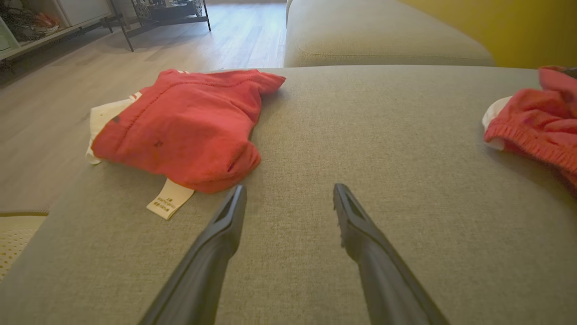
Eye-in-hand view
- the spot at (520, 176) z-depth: 185 mm
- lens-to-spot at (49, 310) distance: 134 mm
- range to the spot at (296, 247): 154 mm
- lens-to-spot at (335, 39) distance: 571 mm
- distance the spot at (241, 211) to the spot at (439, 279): 136 mm
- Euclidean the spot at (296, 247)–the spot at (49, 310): 169 mm
